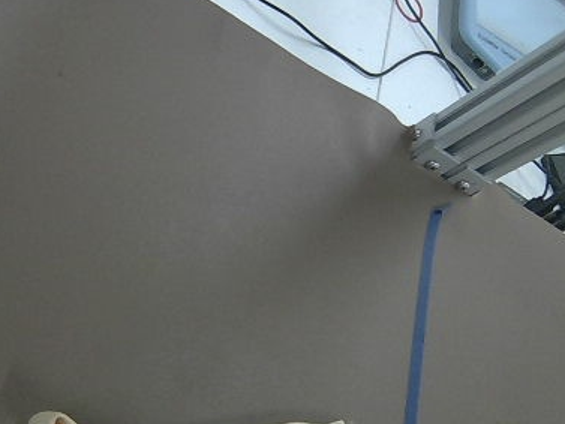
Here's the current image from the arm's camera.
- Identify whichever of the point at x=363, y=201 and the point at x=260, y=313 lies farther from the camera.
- The point at x=363, y=201.
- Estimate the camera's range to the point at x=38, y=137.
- 36.4 cm.
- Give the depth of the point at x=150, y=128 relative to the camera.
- 40.9 cm.
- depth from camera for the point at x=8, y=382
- 30.7 cm.
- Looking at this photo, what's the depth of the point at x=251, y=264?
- 41.3 cm.
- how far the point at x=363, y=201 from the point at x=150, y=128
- 16.1 cm.
